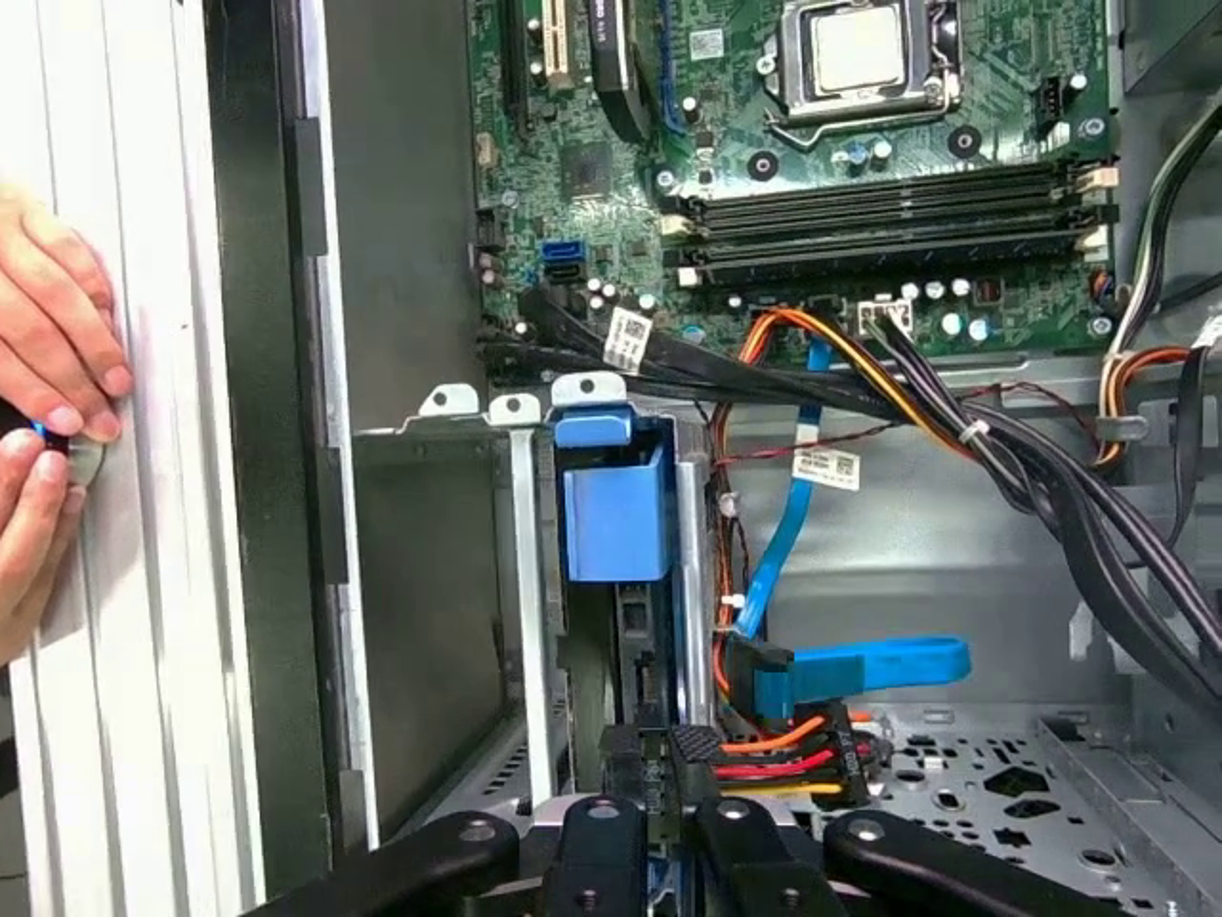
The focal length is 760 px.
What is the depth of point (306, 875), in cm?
17.5
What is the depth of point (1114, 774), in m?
0.262
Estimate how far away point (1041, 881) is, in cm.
9.5
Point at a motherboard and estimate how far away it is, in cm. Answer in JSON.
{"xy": [697, 163], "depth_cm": 30.5}
